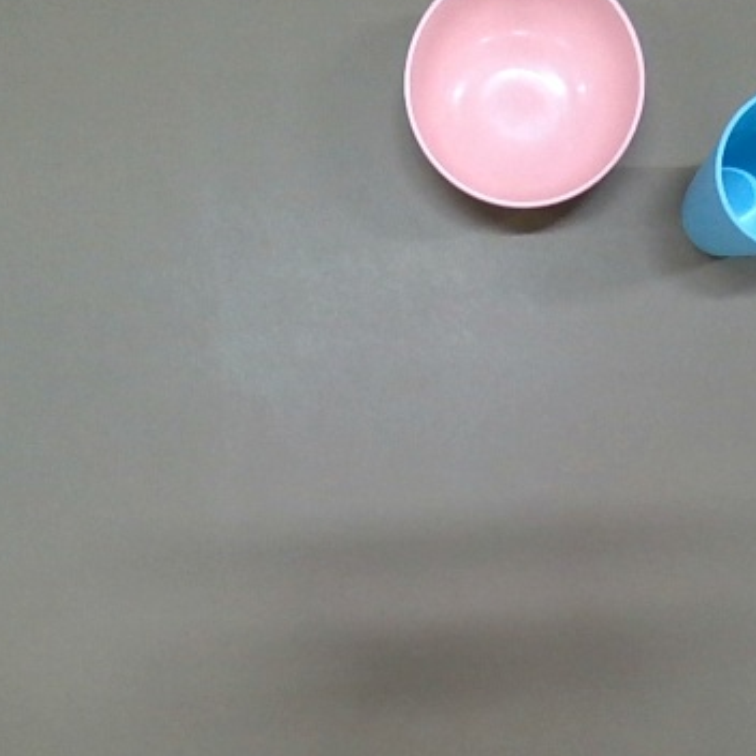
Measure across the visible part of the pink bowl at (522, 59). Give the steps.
Real span ~ 13.5 cm
Edge pixels: (404, 88), (643, 88)
Apparent span = 643 - 404 = 239 px
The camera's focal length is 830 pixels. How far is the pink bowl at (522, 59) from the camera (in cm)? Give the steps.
Depth = focal length * real span / apparent span = 830 * 13.5 / 239 = 46.9 cm
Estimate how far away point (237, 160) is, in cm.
52.3
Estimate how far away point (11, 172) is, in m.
0.524
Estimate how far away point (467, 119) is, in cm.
50.4
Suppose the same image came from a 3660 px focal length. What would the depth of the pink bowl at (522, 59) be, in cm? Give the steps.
Depth = focal length * real span / apparent span = 3660 * 13.5 / 239 = 206.7 cm
